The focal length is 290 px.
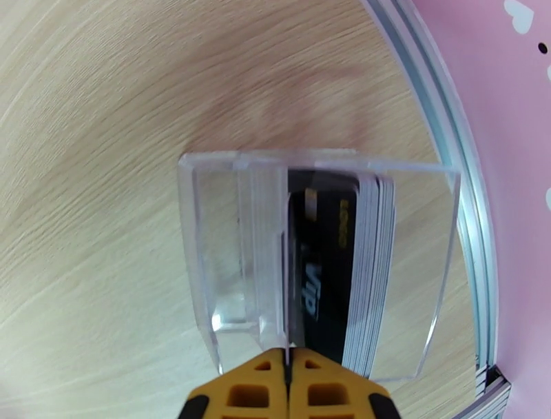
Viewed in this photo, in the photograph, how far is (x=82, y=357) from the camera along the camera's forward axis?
16.8 centimetres

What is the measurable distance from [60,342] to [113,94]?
0.198m

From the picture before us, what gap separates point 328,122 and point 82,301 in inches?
7.80

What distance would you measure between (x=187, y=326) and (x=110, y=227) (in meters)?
0.078

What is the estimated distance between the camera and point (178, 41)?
0.126 meters

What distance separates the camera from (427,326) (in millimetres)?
189

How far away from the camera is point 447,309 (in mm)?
187

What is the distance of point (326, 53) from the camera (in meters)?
0.137

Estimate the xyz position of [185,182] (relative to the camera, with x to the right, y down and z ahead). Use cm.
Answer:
(-5.3, -1.8, 14.6)

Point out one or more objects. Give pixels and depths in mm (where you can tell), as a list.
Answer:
- clear box (206, 241)
- credit cards (324, 276): 98 mm

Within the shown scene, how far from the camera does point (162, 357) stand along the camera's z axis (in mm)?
172

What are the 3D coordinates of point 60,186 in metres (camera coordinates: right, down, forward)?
(-0.141, -0.019, 0.137)

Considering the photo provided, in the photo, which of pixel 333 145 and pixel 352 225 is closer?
pixel 352 225

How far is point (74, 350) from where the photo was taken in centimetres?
16.6

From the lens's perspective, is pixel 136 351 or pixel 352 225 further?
pixel 136 351

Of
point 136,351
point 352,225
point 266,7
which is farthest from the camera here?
point 136,351

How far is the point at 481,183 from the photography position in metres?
0.219

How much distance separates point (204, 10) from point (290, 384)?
17.4 cm
